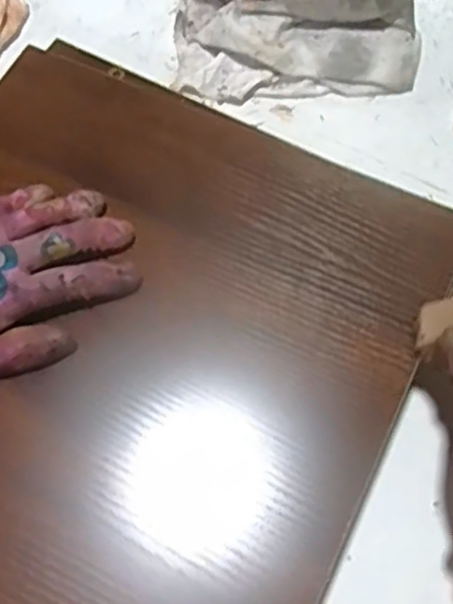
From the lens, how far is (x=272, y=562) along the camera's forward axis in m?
0.34

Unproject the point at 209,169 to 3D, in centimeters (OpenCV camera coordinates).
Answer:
(-1.2, -8.7, 43.6)

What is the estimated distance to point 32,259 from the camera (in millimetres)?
385

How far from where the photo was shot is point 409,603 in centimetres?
38.0

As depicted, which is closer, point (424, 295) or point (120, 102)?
point (424, 295)

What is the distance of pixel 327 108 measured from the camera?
0.52m

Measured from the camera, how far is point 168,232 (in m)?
0.42

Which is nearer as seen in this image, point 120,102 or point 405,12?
point 120,102

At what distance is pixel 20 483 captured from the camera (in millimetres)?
370

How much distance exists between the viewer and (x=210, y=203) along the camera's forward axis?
0.43 meters

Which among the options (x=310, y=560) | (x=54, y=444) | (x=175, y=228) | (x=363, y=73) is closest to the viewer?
(x=310, y=560)

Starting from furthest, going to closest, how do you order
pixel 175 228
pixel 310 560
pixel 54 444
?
pixel 175 228 > pixel 54 444 > pixel 310 560

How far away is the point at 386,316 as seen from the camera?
39.9cm

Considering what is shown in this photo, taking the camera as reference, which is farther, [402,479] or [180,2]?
[180,2]

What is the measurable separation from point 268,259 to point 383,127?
17.6 cm

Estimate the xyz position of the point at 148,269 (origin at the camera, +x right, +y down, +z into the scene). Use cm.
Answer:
(-4.9, -2.0, 41.4)

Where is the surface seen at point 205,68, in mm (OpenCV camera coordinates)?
(-17, -185, 528)

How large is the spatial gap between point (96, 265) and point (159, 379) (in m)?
0.08

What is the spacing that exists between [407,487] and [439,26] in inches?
14.79

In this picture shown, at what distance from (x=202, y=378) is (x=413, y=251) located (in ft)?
0.51

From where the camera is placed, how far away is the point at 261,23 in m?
0.51

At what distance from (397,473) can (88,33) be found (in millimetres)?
434

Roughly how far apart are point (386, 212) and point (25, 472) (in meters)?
0.27
